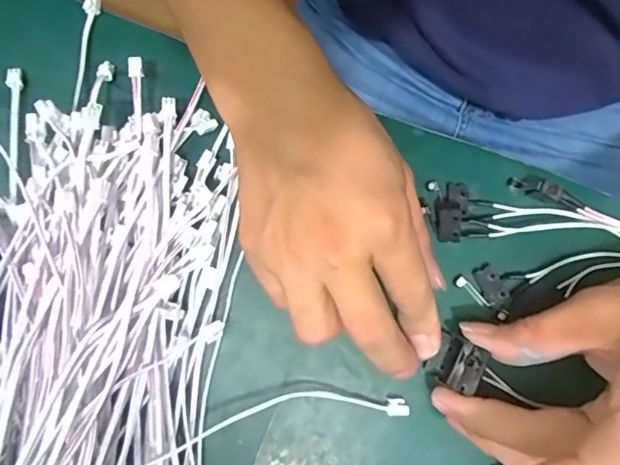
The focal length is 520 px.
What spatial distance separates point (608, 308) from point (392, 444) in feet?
0.376

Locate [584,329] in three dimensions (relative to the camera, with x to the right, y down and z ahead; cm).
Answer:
(10.9, 3.8, 21.1)

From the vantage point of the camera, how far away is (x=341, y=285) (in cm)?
21.1

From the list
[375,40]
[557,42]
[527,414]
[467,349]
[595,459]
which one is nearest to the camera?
[595,459]

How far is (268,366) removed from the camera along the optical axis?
0.254m

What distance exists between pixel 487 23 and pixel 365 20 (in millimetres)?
111

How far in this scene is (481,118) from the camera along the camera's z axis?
0.471 m

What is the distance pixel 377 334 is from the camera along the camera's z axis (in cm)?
21.3

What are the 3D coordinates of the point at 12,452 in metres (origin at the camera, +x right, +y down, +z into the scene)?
(-0.124, 0.091, 0.224)

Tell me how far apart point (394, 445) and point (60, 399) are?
0.153 metres

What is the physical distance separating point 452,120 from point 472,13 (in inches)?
4.96

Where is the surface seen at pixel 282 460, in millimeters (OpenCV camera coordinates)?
(-13, 106, 251)

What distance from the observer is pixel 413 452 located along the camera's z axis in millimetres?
253

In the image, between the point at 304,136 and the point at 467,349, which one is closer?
the point at 304,136

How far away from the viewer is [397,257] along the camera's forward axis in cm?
21.4

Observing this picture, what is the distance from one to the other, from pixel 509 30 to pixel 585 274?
0.650ft

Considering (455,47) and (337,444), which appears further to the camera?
(455,47)

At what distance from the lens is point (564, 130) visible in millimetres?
463

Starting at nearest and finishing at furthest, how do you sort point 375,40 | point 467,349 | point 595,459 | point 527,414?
1. point 595,459
2. point 527,414
3. point 467,349
4. point 375,40

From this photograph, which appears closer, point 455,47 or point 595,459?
point 595,459

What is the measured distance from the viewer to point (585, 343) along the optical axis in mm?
208

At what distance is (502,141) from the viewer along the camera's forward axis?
1.569 ft

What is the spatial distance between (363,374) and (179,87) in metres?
0.175
